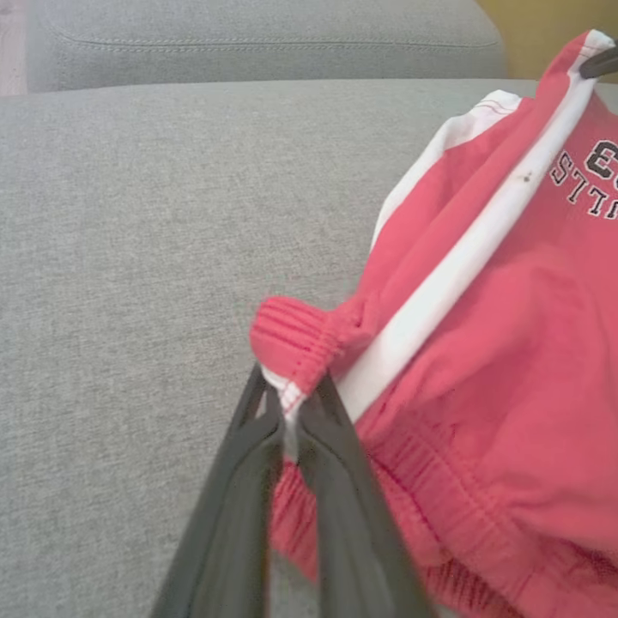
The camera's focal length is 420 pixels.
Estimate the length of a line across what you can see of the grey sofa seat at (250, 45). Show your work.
Actual size ≈ 53.7 cm
Edges: (27, 45), (501, 45)
Size in pixels = 501 − 27 = 474 px
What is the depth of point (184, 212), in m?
0.195
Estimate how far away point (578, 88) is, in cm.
22.1
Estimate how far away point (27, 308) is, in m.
0.159
